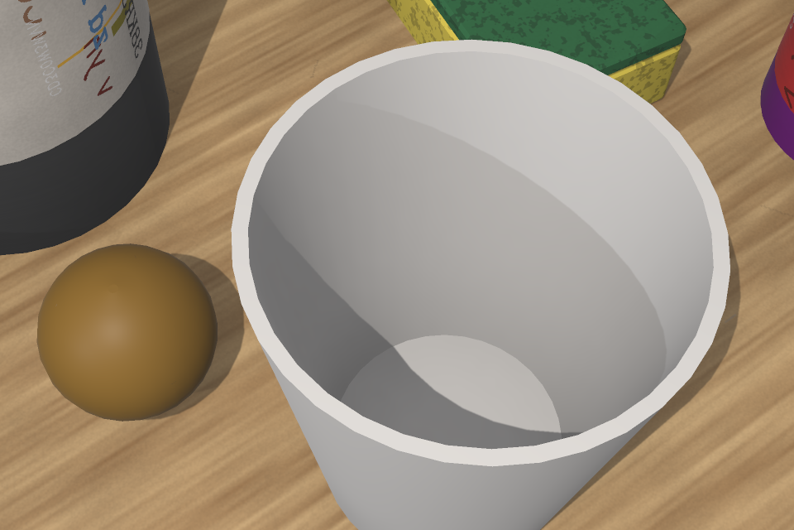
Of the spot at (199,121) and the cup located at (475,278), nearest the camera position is the cup located at (475,278).
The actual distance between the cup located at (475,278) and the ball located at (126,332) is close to 3 in.
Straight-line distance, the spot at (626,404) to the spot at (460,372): 3 in.
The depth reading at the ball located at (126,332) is 11 in.
